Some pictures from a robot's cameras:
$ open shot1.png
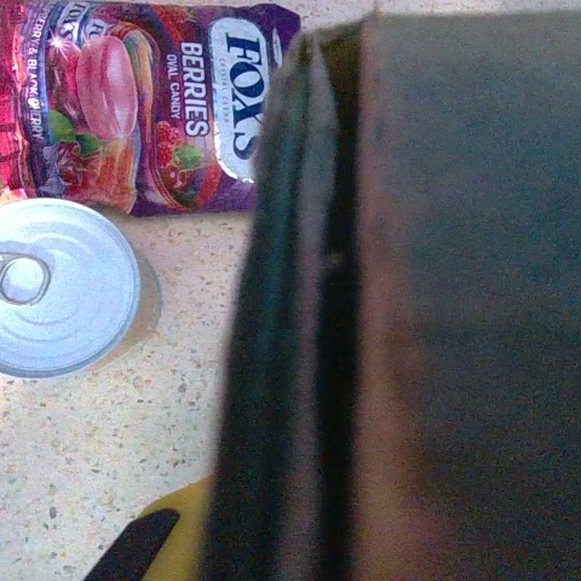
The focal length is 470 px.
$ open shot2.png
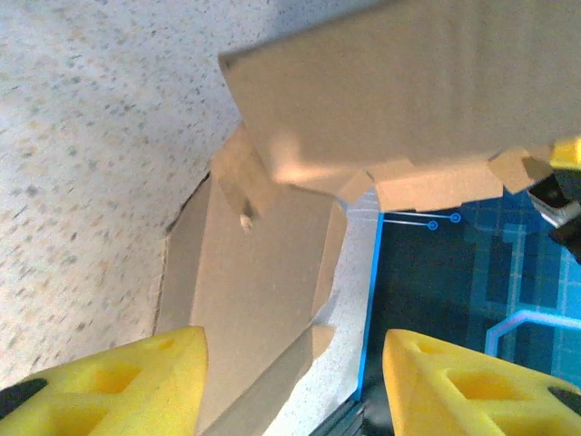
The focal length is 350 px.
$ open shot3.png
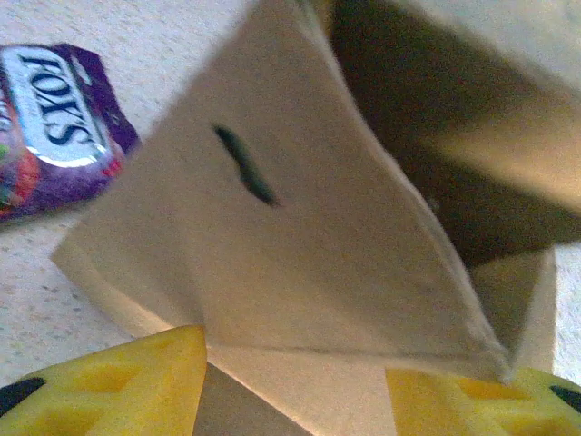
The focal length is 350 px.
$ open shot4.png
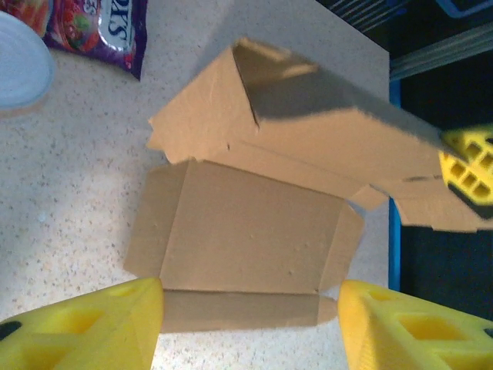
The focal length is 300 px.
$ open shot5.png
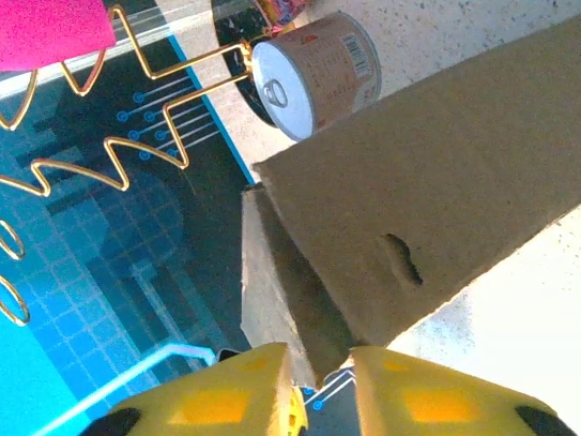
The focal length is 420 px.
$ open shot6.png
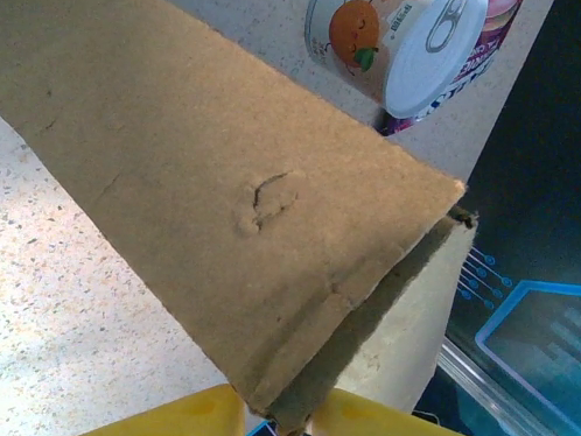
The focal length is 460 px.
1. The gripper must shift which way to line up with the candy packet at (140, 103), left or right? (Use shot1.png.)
Horizontally, the candy packet at (140, 103) is offset from the gripper to the left.
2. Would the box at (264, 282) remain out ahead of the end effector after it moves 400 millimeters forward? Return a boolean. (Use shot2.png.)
False
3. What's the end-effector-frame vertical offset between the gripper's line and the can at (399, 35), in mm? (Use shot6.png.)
Looking through the wrist camera, the vertical separation between the gripper's forward line and the can at (399, 35) is 63 millimeters up.
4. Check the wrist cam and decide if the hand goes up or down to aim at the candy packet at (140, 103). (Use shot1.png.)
To line up on the candy packet at (140, 103), the camera view shows the gripper should go up.
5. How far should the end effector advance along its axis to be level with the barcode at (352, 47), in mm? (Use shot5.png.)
For the fingertips to be even with the barcode at (352, 47), the arm must advance 231 millimeters.
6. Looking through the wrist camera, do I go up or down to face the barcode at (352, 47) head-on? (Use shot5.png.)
The gripper, to aim squarely at the barcode at (352, 47), must move in the image up.
